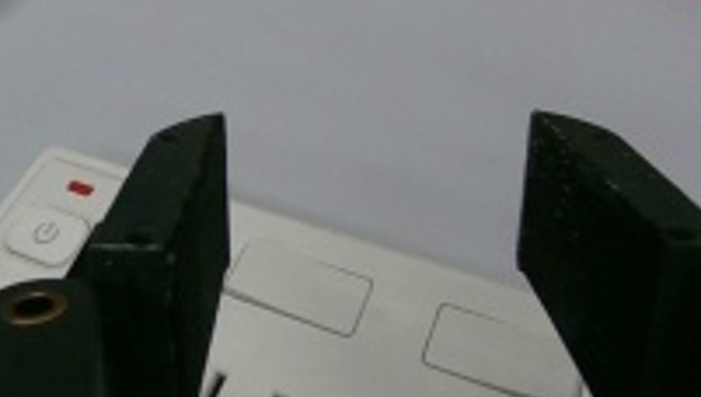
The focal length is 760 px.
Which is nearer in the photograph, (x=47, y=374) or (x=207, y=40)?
(x=47, y=374)

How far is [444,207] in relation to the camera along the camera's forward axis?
0.20m

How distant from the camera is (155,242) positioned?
0.238ft

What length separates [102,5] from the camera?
0.26 metres

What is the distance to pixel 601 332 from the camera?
3.42 inches

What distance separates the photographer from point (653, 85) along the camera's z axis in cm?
22.3

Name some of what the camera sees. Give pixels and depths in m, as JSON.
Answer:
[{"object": "power button", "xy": [47, 231], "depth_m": 0.170}]

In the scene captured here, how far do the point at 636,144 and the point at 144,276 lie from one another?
17.2 cm

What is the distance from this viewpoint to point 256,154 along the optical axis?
0.21 metres

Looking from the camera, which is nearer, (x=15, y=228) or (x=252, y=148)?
(x=15, y=228)

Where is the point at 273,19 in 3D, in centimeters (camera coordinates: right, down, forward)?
(-2.6, -6.0, 24.7)

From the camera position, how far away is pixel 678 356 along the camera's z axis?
0.08 metres

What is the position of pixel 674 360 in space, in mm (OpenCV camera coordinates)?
(32, 16, 78)

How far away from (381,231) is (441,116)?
0.142 feet

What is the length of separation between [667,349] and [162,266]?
0.05 meters

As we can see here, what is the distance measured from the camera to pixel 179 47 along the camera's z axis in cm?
24.2

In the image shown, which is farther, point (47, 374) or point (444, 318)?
point (444, 318)

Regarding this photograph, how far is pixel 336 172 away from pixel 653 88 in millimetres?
96
